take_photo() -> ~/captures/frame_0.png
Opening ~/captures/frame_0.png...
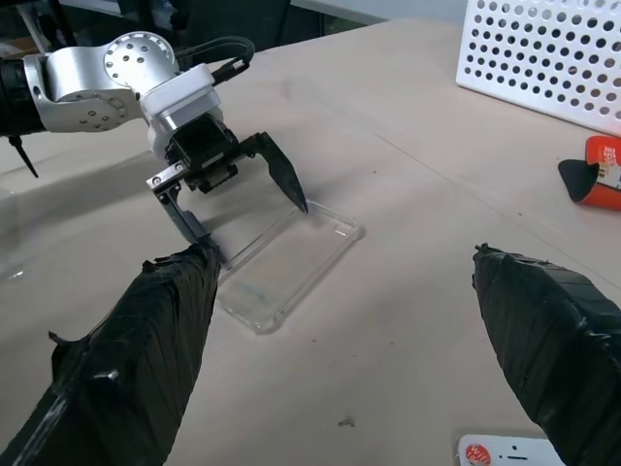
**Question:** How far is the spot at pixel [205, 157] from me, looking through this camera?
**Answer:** 264 mm

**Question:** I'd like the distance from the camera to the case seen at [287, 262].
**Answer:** 280 mm

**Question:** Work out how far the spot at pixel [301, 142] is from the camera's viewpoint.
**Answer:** 405 mm

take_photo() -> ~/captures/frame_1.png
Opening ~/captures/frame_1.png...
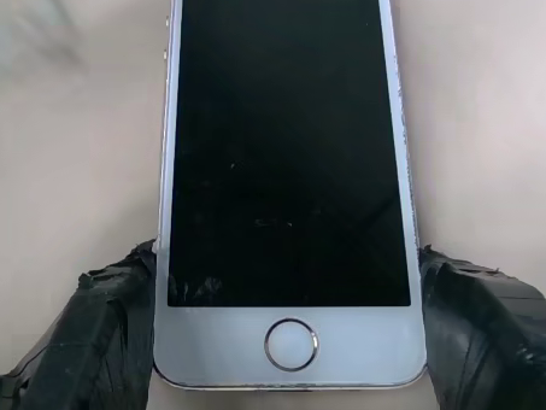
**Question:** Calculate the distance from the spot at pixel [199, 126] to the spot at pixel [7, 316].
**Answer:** 61 mm

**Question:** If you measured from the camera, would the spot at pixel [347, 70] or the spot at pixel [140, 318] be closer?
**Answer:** the spot at pixel [140, 318]

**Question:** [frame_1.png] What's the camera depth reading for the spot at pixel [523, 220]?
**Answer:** 116 mm

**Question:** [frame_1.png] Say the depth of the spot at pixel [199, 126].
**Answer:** 109 mm

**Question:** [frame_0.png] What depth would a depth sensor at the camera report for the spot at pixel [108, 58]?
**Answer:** 272 mm

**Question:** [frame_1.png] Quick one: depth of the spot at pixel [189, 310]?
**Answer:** 95 mm

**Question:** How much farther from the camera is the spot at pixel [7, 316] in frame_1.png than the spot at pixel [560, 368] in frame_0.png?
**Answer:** 35 mm

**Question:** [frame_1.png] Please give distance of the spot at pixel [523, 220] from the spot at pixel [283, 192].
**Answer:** 58 mm

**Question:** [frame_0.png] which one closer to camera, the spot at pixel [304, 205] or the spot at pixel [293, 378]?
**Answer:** the spot at pixel [293, 378]

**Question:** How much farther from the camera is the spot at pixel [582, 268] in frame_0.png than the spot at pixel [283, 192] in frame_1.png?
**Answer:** 155 mm

